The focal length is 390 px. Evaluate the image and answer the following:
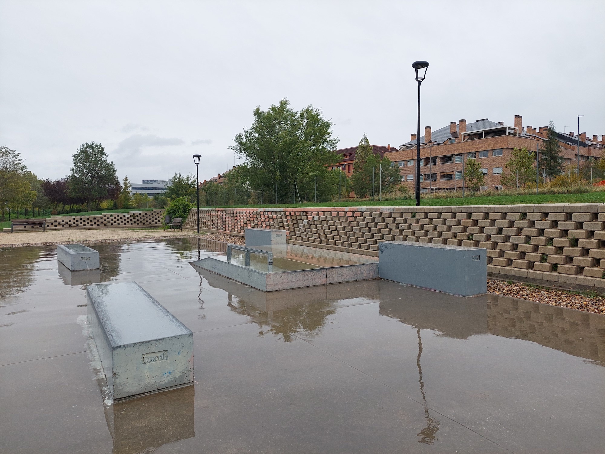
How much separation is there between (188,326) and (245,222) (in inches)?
620

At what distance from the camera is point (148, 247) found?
15.8 m

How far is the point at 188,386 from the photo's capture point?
3.36m

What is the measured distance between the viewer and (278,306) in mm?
6023

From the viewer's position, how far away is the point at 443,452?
2.42 m

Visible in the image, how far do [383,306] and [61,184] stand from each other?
56287mm

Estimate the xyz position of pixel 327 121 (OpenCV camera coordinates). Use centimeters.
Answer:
(286, -1207, 4434)

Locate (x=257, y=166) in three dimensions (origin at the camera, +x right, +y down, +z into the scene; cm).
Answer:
(-483, -659, 4188)

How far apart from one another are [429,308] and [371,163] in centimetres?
4266

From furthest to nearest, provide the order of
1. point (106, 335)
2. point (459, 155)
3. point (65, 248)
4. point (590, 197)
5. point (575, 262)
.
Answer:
point (459, 155), point (65, 248), point (590, 197), point (575, 262), point (106, 335)

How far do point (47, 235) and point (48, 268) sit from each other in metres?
15.5

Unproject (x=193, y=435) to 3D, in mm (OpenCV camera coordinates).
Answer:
(-738, 1406, 2613)

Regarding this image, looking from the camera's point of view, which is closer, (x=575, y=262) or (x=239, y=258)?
(x=575, y=262)

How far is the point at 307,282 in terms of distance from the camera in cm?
750

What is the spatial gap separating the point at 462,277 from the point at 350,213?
6.22 meters

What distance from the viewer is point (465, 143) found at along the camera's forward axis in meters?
51.0

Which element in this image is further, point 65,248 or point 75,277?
point 65,248

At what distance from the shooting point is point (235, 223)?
2177 cm

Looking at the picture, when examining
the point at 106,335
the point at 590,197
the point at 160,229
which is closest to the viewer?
the point at 106,335

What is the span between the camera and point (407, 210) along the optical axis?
10.4 meters

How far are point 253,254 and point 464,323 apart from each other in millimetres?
5166

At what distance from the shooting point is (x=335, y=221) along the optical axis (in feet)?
43.5

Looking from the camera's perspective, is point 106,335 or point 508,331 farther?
point 508,331
